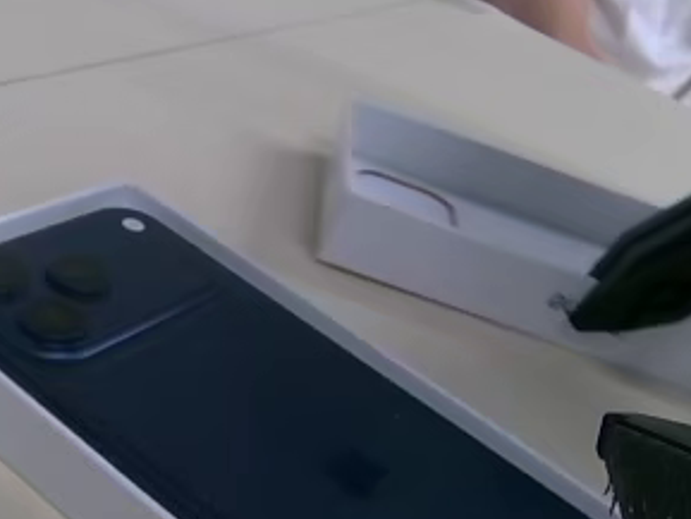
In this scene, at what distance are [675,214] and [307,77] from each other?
19.3 cm

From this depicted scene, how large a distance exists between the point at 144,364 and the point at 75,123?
0.480ft

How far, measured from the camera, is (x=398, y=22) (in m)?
0.582

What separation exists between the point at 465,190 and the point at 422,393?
0.163 meters

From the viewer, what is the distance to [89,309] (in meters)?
0.214

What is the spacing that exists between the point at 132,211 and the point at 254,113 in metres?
0.140

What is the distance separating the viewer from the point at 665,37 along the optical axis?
38.96 inches

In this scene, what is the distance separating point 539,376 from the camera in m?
0.308

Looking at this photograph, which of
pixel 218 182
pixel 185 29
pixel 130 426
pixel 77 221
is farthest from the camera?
pixel 185 29

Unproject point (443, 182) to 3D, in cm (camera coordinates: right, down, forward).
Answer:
(3.7, -2.9, 38.6)

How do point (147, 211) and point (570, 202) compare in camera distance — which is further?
point (570, 202)

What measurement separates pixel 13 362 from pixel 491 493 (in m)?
0.110

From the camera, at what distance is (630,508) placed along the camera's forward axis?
0.104 metres

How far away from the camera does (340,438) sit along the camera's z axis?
0.213m

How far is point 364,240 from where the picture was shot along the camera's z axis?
30.9cm

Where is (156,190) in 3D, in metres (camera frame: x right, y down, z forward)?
(-0.062, -0.023, 0.310)

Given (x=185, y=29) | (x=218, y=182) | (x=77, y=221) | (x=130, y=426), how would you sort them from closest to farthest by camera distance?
(x=130, y=426)
(x=77, y=221)
(x=218, y=182)
(x=185, y=29)

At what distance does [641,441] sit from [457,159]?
28.6 cm

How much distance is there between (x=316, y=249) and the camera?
319mm

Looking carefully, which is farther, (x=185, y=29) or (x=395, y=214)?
(x=185, y=29)

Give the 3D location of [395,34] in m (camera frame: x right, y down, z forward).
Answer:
(0.026, -0.126, 0.560)

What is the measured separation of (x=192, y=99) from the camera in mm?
378

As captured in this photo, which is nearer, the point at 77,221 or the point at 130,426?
the point at 130,426
